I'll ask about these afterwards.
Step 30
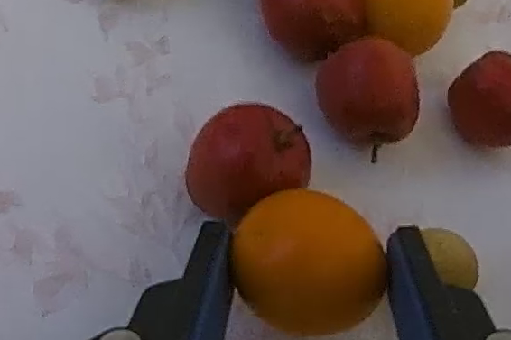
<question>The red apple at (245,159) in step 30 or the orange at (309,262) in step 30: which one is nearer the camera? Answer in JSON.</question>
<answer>{"answer": "orange"}</answer>
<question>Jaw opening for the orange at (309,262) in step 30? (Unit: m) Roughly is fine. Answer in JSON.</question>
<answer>{"answer_m": 0.03}</answer>
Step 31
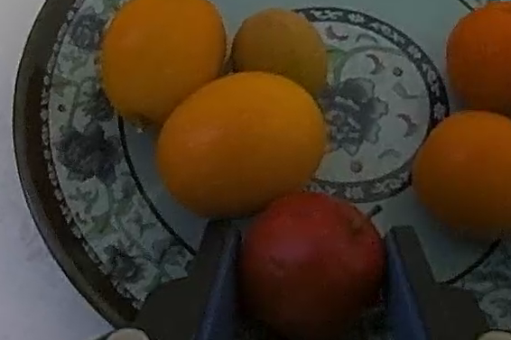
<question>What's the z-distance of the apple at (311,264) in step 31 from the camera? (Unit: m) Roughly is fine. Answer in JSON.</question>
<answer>{"answer_m": 0.10}</answer>
